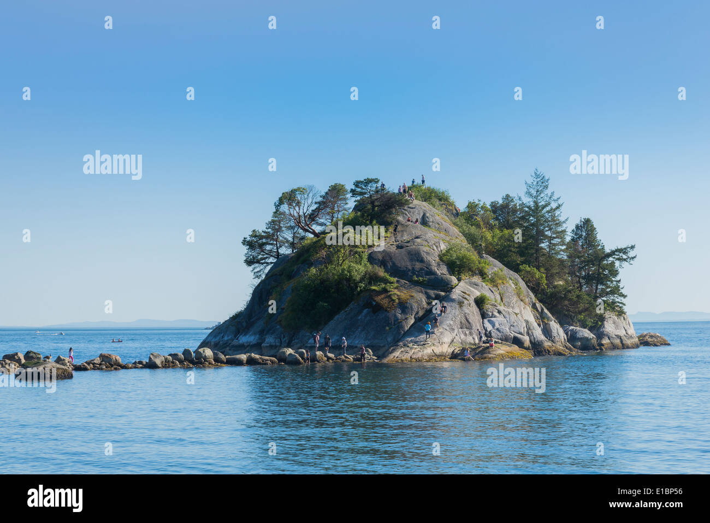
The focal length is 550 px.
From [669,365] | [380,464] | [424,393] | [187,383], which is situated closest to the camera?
[380,464]

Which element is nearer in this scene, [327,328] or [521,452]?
[521,452]

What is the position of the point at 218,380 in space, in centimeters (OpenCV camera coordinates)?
(-1318, 1152, 5334)

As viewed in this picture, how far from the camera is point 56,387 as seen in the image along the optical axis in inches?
1991

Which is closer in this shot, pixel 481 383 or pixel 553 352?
pixel 481 383

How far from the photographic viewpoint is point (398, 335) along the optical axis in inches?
2616

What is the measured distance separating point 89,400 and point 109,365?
2936cm

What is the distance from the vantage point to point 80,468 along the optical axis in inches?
860

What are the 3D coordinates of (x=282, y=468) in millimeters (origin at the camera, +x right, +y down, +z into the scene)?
(-2806, 7965, 21219)

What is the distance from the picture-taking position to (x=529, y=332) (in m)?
75.6

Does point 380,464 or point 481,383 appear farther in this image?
point 481,383

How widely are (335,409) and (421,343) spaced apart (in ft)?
104

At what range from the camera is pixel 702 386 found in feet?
153

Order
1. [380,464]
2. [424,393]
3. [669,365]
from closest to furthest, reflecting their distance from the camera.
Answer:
[380,464]
[424,393]
[669,365]

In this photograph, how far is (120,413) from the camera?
3503 cm

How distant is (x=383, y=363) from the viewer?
62.5 m

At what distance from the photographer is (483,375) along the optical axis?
51250 millimetres

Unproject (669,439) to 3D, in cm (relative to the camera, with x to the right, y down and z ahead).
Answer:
(1486, 839, 2608)

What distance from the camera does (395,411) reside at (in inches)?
1315

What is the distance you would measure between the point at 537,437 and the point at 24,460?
74.9 feet

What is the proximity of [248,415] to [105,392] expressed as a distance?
19376 millimetres

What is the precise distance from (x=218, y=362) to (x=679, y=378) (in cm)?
5131
